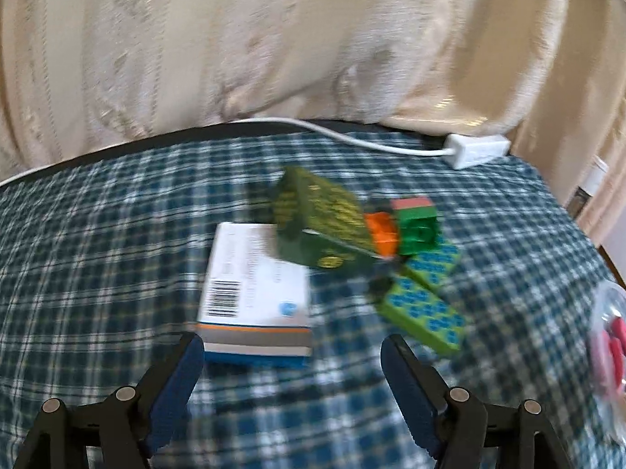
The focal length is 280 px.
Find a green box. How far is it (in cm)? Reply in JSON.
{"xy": [318, 217], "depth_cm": 16.7}
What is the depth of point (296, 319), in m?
0.159
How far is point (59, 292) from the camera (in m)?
0.176
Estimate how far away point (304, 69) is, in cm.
28.5
